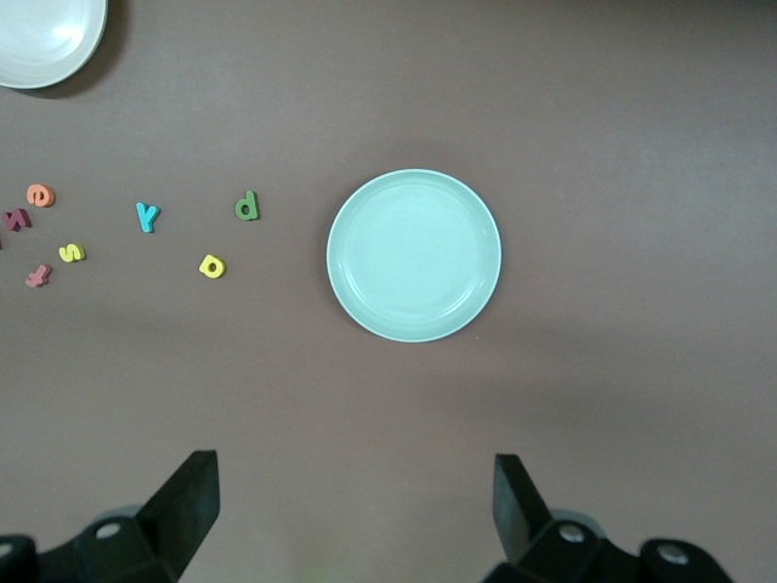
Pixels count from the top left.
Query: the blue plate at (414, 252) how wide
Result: 198 mm
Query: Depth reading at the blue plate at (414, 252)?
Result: 556 mm
